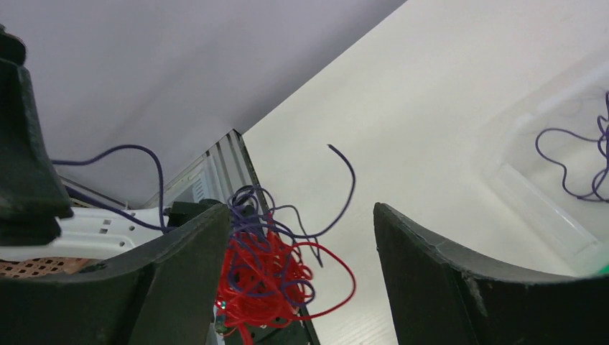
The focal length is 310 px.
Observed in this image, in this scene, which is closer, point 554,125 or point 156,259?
point 156,259

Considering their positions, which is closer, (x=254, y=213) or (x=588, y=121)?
(x=588, y=121)

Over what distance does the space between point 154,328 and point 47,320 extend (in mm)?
31

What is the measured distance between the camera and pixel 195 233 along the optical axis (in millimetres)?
103

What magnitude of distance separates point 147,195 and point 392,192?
54.4 centimetres

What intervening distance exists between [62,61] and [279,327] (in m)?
0.502

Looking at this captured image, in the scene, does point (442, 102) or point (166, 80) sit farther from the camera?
point (166, 80)

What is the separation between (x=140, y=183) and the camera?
659 millimetres

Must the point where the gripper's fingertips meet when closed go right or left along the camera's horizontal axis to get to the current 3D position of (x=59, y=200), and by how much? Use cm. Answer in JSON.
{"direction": "left", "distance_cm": 6.2}

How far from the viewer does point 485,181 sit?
33.5 centimetres

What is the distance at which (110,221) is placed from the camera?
1.118ft

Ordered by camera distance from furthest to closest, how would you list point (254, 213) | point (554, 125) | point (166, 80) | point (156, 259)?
point (166, 80)
point (254, 213)
point (554, 125)
point (156, 259)

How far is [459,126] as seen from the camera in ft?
1.258

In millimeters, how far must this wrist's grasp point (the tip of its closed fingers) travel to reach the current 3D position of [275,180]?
364

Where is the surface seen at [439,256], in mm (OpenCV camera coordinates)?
(37, 22, 83)

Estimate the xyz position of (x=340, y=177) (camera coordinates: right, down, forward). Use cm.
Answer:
(5.3, 0.6, 44.4)

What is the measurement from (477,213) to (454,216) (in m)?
0.022

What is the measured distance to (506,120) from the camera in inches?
14.01

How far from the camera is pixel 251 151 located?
58.3 cm

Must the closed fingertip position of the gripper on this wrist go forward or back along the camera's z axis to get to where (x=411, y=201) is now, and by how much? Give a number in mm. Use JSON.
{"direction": "forward", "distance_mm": 219}

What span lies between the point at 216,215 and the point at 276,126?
463 mm

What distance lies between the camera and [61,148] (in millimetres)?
552

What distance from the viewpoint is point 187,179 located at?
649 mm

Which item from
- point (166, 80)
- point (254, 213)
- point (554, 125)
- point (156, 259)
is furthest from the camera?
point (166, 80)

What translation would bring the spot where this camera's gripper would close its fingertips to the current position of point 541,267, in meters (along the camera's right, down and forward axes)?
(0.215, 0.067, 0.125)

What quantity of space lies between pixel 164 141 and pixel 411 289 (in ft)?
2.031

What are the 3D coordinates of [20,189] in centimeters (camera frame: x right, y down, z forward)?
(-7.1, 0.4, 7.7)
